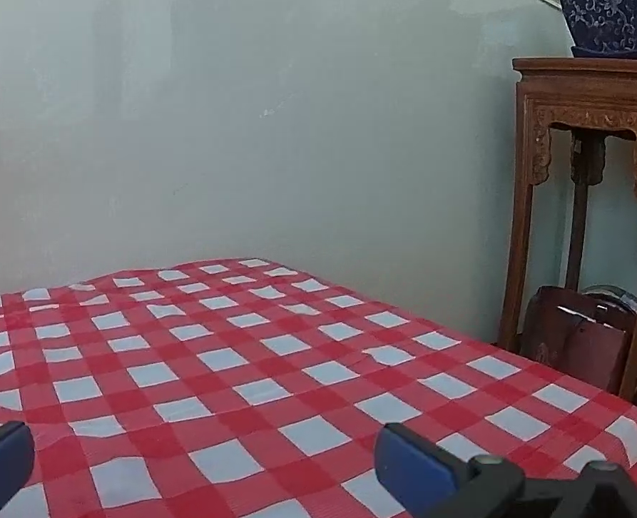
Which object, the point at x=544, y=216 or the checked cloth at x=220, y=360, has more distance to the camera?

point at x=544, y=216

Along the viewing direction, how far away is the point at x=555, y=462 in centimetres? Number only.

25.9

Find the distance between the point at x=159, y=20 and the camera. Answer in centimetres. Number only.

59.9

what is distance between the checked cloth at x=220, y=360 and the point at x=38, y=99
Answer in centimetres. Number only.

38.5

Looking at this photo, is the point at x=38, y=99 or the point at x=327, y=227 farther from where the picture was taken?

point at x=327, y=227

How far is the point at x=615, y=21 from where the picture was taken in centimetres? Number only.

76.2

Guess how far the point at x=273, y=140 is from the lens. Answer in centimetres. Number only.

72.2

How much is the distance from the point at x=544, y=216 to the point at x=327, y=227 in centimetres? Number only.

58.4

